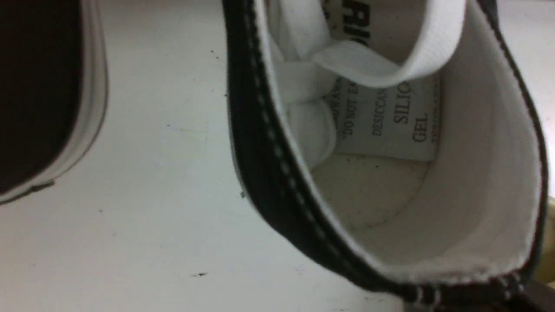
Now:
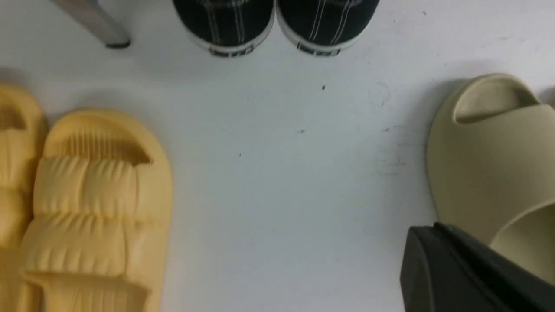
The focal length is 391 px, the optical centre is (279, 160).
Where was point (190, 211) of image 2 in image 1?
out of view
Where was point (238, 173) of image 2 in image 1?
out of view
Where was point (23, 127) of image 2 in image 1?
out of view
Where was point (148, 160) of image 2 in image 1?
out of view
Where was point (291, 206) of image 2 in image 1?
out of view
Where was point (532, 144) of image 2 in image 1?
out of view
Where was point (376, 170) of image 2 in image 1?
out of view
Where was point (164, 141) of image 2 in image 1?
out of view
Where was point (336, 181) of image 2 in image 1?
out of view
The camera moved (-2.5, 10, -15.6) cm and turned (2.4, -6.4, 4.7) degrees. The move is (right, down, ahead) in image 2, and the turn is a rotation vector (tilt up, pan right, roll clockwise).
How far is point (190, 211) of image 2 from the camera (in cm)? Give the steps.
Match in image 1: out of view, so can't triangulate
Depth by eye ≈ 35.7 cm
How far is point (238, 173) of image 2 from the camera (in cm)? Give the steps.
Match in image 1: out of view, so can't triangulate
Depth by eye ≈ 35.9 cm
